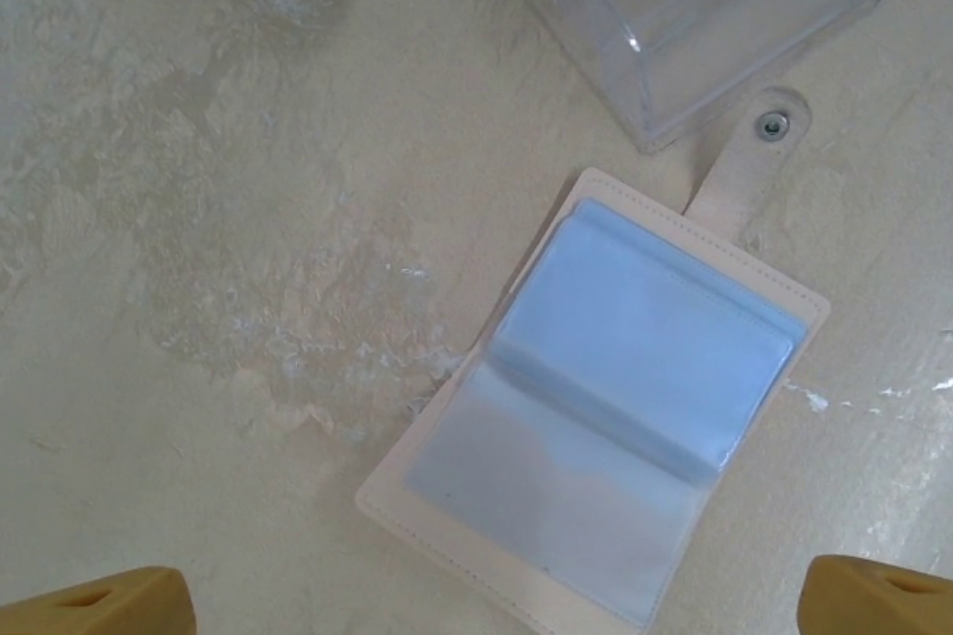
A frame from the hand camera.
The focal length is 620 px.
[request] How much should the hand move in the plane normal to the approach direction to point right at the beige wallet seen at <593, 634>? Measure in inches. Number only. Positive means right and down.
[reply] [1.5, 4.7]
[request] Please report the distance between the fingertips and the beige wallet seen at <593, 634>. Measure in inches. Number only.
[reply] 6.1
